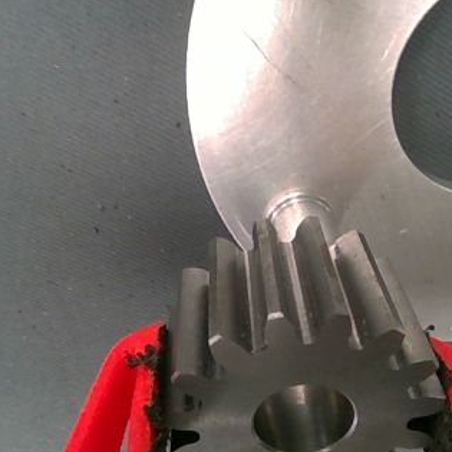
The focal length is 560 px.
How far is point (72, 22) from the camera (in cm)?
11.8
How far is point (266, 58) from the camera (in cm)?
11.7
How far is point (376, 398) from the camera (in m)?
0.081
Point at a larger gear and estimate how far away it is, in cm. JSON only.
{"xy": [303, 359], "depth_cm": 7.7}
